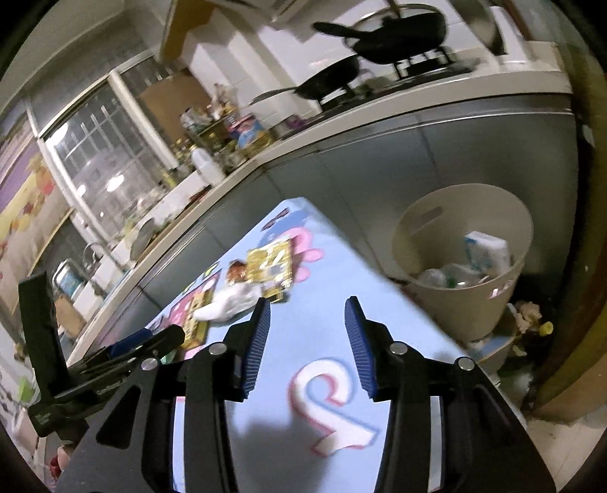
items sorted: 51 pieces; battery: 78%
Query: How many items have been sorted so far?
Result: 51 pieces
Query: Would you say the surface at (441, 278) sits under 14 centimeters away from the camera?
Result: nope
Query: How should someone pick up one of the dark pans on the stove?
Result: Hold it by its handle and check first that it isn't hot.
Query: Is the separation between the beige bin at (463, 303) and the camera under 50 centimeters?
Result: yep
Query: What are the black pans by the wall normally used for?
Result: Cooking or frying food
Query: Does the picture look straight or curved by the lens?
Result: Curved, with wide-angle distortion
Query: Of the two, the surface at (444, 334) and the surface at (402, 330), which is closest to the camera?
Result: surface at (444, 334)
